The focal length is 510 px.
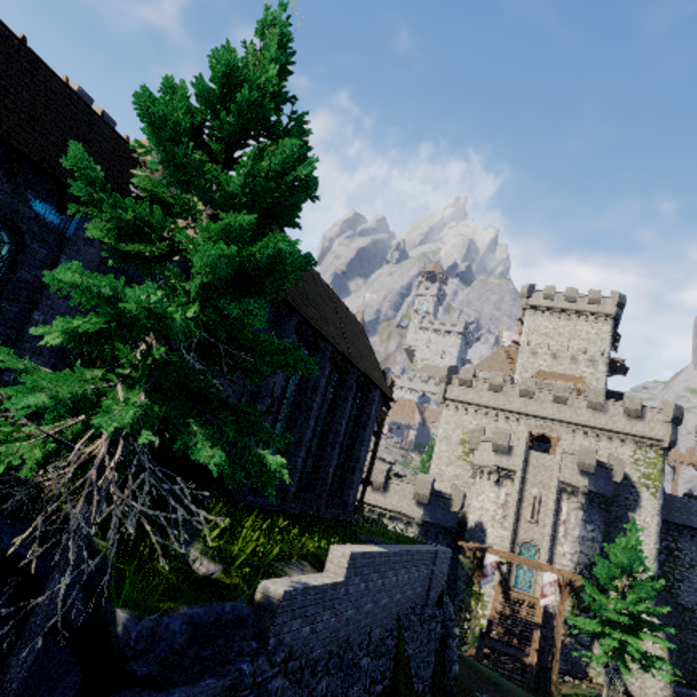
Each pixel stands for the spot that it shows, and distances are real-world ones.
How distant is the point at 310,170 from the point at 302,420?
12.7 metres

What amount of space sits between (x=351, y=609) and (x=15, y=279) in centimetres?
1089

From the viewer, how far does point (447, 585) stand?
153 ft

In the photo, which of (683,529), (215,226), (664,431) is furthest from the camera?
(683,529)

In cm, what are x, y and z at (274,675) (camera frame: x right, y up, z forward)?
(-126, -550, 906)

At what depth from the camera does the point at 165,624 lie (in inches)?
272

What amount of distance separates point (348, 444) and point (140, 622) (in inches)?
660

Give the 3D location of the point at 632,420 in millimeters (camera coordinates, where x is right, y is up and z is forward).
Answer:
(25568, -6353, 47501)

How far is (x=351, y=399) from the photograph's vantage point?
21.6 metres

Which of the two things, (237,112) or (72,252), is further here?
(72,252)

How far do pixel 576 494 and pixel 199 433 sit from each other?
4562 cm

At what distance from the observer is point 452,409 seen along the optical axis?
53610mm

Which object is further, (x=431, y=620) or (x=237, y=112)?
(x=431, y=620)

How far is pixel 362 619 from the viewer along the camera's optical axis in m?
13.5

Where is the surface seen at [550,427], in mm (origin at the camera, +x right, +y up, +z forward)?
(19195, -7321, 49984)

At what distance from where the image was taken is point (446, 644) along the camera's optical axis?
22.3m

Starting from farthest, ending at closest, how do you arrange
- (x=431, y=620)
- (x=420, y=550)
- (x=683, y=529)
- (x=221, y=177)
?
(x=683, y=529), (x=431, y=620), (x=420, y=550), (x=221, y=177)

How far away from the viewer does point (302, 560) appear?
12638mm

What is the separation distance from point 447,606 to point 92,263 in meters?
19.7

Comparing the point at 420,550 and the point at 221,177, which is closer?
the point at 221,177

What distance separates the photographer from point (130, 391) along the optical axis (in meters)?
5.84

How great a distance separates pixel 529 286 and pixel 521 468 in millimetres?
27935

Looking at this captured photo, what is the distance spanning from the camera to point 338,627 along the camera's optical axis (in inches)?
469
